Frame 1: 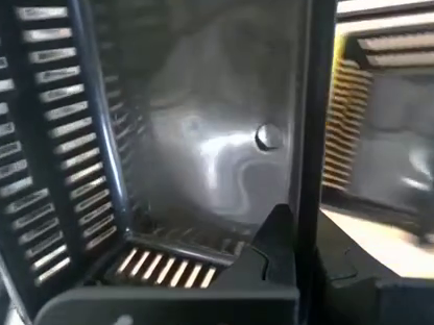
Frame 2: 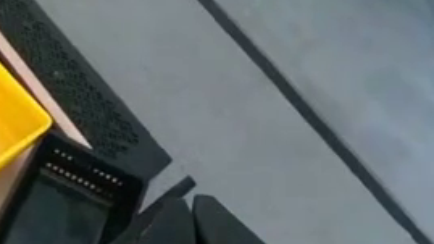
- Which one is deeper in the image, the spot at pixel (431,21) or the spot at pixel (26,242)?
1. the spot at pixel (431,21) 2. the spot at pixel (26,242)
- 1
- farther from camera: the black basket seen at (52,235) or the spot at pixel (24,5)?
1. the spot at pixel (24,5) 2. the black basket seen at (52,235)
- 1
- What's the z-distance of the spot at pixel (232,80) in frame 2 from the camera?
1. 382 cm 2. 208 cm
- 2
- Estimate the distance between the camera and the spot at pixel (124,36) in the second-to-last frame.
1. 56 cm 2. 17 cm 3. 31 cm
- 2
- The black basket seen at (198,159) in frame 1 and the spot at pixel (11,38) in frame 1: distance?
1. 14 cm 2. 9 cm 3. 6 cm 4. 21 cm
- 2
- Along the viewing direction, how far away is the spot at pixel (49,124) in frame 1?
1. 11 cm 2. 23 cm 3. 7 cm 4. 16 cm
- 4
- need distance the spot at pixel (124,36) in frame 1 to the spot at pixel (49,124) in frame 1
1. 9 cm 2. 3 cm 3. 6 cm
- 3
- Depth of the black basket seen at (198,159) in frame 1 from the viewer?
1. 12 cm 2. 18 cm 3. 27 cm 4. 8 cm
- 2
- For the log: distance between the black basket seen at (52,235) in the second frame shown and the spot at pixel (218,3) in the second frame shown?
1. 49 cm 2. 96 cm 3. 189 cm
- 3
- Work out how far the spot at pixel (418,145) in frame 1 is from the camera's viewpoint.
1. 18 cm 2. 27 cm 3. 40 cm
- 2
